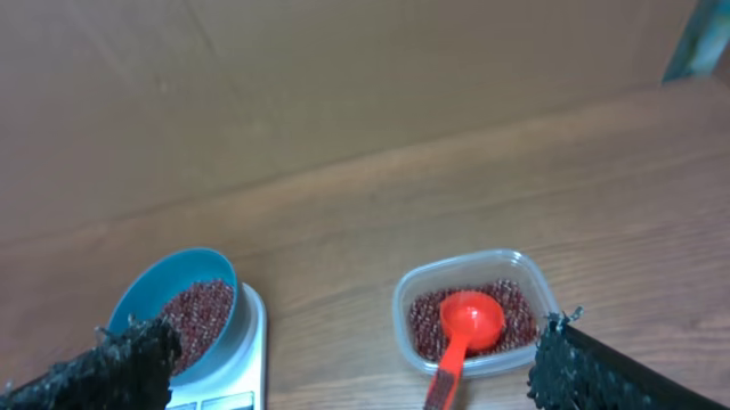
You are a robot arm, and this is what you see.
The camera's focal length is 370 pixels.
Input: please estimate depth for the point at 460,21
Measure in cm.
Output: 50.9
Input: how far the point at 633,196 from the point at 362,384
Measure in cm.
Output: 42.8
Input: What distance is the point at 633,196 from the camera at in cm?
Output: 49.0
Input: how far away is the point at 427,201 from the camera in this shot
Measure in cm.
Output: 57.0
